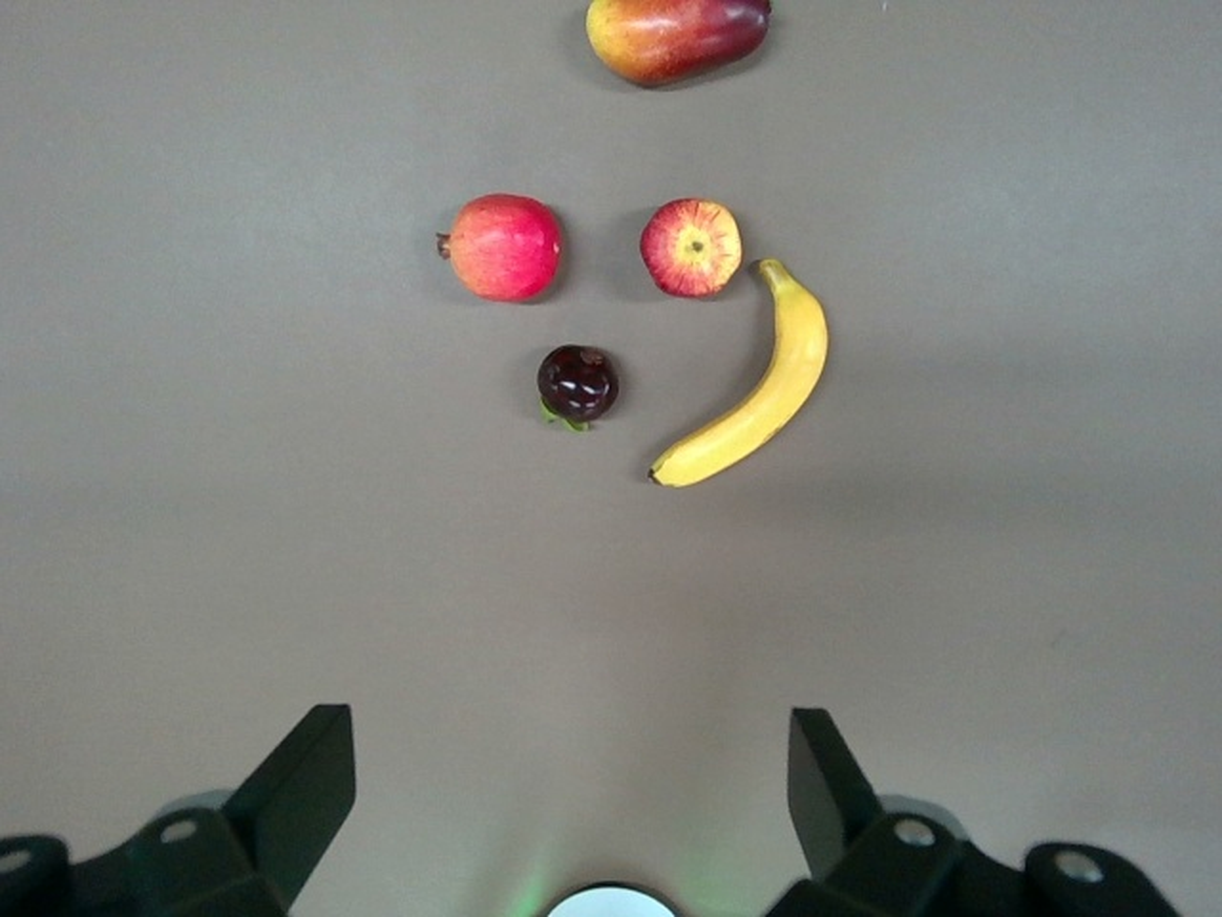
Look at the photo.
- Which way, left or right in the camera's view, would the uniformly red round fruit near <503, 239> move if kicked on the side turned away from the banana?
- right
- Which way does the banana slide in the picture if it's pulled away from the uniformly red round fruit near <503, 239>, right or left?
- right
- If a banner gradually covered the image from the top down, which of the red-and-yellow mango-like fruit near <655, 42> or the uniformly red round fruit near <503, 239> would be hidden first?
- the red-and-yellow mango-like fruit
